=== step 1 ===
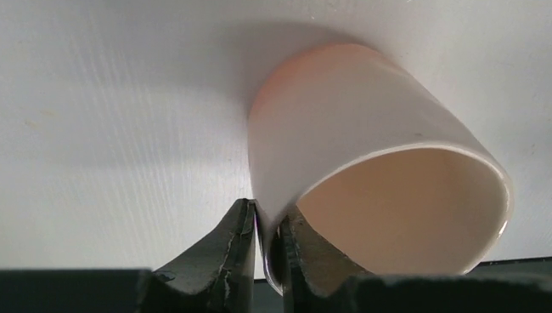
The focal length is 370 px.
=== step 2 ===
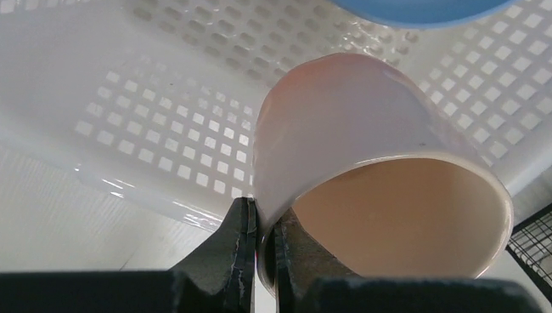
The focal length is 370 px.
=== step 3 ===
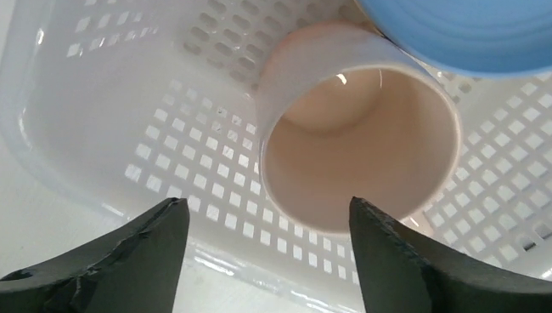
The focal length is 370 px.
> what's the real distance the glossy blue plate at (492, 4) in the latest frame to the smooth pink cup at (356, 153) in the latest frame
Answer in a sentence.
As the crow flies, the glossy blue plate at (492, 4) in the latest frame to the smooth pink cup at (356, 153) in the latest frame is 11.1 cm.
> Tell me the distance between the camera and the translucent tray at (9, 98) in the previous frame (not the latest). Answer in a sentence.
The estimated depth of the translucent tray at (9, 98) in the previous frame (not the latest) from the camera is 15.7 cm.
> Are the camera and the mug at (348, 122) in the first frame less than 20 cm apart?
yes
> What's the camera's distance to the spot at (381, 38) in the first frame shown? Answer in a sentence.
In camera coordinates, the spot at (381, 38) in the first frame shown has a depth of 17.5 cm.
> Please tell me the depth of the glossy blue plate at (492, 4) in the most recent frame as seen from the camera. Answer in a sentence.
The image puts the glossy blue plate at (492, 4) in the most recent frame at a depth of 20.4 cm.
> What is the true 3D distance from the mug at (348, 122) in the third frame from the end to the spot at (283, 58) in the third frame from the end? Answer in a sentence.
Measured point to point, the mug at (348, 122) in the third frame from the end and the spot at (283, 58) in the third frame from the end are 6.7 cm apart.
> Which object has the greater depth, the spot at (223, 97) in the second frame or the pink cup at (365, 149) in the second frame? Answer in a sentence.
Given the spot at (223, 97) in the second frame and the pink cup at (365, 149) in the second frame, the farther one from the lens is the spot at (223, 97) in the second frame.
